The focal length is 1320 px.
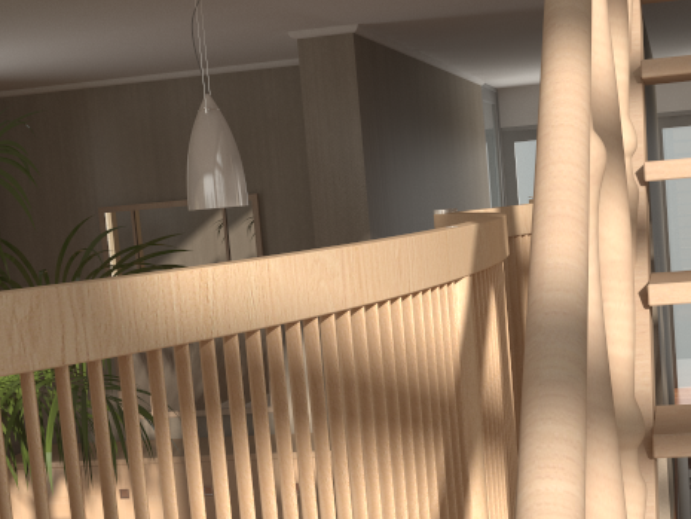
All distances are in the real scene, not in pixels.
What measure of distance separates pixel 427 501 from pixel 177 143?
6.01 metres

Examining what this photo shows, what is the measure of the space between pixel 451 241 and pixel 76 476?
54 cm

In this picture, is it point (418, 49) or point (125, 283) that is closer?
point (125, 283)

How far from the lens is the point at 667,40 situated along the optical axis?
297 inches

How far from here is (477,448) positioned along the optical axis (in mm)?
1342

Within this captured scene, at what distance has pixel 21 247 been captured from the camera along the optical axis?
24.1 feet

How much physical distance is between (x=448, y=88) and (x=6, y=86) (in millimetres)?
2574

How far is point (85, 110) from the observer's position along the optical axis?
7.19 m

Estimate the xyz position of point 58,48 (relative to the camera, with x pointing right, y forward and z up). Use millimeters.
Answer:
(-1208, 5657, 886)

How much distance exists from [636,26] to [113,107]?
16.8 ft

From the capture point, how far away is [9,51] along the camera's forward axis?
5.62 metres

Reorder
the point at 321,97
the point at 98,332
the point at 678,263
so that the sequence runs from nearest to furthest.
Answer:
the point at 98,332 < the point at 321,97 < the point at 678,263

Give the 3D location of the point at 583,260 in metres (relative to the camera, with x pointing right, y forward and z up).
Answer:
(0.16, 0.88, 0.00)

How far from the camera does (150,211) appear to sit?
23.4ft

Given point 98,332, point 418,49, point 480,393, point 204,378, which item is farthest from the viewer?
point 418,49

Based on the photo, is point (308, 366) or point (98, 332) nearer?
point (98, 332)

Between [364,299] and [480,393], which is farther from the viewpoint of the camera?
[480,393]

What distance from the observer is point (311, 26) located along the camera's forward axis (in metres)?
5.61

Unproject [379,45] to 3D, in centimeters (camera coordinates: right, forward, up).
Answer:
(16, 621, 99)

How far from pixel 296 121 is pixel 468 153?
2.00 metres

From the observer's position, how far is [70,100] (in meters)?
7.20

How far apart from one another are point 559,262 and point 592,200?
24 centimetres

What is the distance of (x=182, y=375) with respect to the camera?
0.92m
